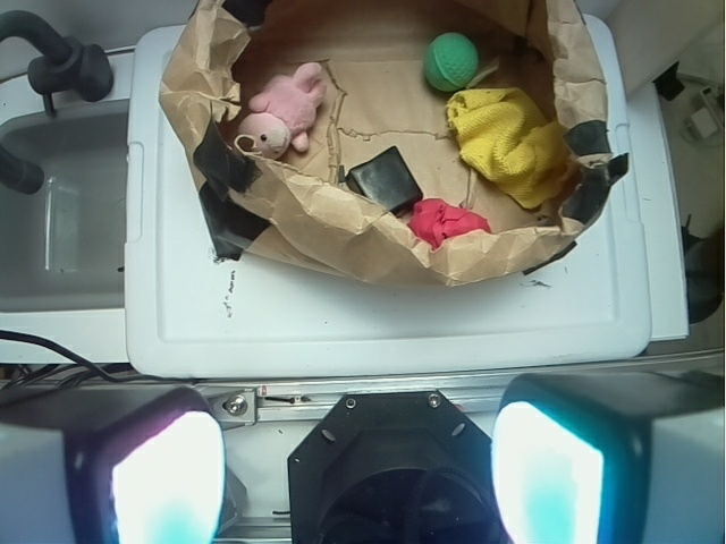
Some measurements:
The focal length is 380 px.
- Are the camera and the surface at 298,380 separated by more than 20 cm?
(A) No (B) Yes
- (B)
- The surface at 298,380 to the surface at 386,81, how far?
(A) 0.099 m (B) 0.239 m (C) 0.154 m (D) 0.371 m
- (B)
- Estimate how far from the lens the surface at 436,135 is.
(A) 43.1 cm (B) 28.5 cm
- (B)
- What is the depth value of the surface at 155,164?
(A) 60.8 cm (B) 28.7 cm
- (B)
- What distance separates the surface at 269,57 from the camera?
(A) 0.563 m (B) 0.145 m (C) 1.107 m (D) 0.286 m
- (D)
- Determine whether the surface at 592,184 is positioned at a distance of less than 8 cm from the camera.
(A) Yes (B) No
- (B)
